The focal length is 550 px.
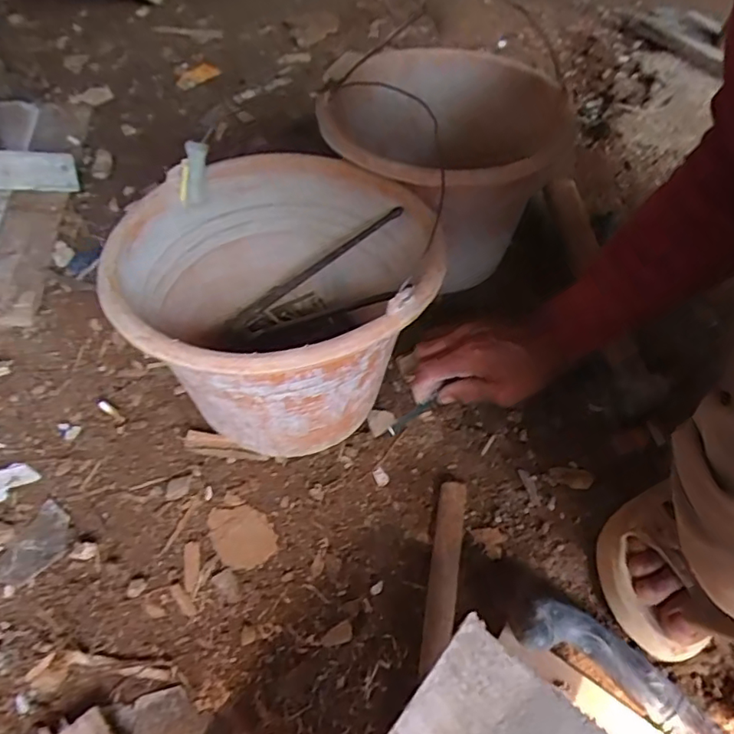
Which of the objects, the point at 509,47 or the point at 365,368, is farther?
the point at 509,47

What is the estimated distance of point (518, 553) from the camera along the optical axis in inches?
20.65

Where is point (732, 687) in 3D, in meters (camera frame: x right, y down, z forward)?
(0.309, 0.270, 0.466)

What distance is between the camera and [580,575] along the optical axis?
51.7 cm

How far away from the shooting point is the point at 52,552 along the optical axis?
0.50 m

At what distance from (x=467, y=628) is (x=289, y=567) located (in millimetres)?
212

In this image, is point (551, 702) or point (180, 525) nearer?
point (551, 702)

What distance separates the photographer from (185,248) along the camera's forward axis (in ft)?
1.81

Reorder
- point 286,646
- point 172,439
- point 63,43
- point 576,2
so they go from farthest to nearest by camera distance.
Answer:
point 576,2
point 63,43
point 172,439
point 286,646

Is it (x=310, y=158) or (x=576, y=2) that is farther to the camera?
(x=576, y=2)

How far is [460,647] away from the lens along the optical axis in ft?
1.12

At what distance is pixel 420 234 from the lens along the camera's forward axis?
59.3cm

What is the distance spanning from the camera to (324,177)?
1.826 ft

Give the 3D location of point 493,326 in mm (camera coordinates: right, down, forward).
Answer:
(112, -36, 488)

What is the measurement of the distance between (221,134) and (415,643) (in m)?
0.81

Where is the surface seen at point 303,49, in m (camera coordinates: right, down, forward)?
(-0.127, -0.630, 1.096)

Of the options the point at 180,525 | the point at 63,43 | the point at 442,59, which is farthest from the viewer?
the point at 63,43

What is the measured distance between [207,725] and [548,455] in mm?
403

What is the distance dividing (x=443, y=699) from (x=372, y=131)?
643mm

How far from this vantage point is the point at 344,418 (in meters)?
0.54

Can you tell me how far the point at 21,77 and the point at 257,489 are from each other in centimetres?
103.9

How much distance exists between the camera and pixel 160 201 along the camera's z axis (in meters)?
0.51

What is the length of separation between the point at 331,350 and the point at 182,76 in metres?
0.96
